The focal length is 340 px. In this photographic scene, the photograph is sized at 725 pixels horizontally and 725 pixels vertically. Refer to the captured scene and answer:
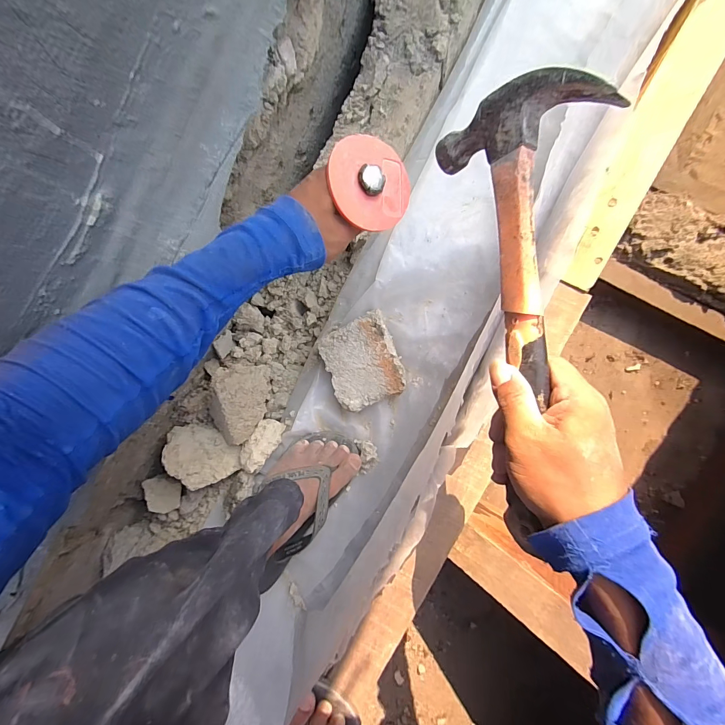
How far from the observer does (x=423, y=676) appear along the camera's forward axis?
74.0 centimetres

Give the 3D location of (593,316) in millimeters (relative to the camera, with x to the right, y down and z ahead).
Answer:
(449, -90, 662)

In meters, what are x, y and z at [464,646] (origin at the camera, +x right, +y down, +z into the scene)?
(0.217, 0.606, 0.726)

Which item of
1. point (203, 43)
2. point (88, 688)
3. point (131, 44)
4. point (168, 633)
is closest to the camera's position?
point (88, 688)

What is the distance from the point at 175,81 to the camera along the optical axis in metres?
0.25

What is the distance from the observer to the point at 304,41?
0.34 meters

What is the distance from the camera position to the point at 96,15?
0.19m

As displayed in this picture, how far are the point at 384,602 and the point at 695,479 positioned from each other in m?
0.66

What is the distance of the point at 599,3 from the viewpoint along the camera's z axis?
41.5 centimetres

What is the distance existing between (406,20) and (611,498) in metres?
0.52

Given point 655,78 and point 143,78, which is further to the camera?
point 655,78

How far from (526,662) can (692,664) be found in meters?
0.73

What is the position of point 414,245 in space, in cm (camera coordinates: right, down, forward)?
(6.6, -15.1, 43.8)

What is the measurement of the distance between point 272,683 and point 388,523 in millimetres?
253

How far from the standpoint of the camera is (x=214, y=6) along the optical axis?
251 millimetres

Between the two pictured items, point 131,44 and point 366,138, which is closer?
point 131,44

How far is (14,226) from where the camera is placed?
0.20 meters

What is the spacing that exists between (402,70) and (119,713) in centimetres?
56.3

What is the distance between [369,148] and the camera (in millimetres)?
290

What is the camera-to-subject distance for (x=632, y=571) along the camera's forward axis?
6.75 inches

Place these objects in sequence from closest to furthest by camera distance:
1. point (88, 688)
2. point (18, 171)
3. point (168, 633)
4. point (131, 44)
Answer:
point (88, 688)
point (168, 633)
point (18, 171)
point (131, 44)

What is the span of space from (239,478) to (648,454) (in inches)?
29.88
